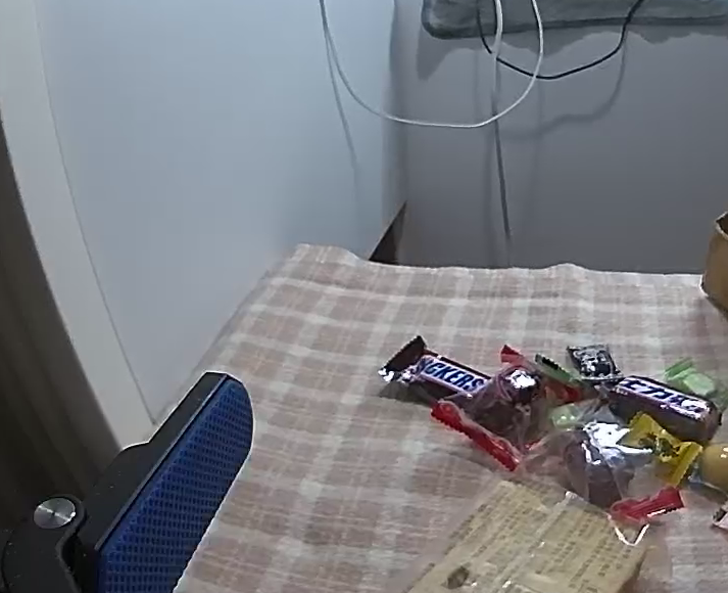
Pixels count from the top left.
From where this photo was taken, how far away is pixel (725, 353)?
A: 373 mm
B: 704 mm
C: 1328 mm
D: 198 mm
A
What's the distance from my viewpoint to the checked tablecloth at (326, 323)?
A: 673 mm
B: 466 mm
B
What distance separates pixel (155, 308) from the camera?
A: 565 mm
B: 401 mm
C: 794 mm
B
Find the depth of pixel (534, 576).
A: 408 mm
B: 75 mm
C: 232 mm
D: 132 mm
C
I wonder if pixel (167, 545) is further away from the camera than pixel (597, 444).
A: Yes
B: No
B
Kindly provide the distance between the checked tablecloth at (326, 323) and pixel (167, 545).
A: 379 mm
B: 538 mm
A
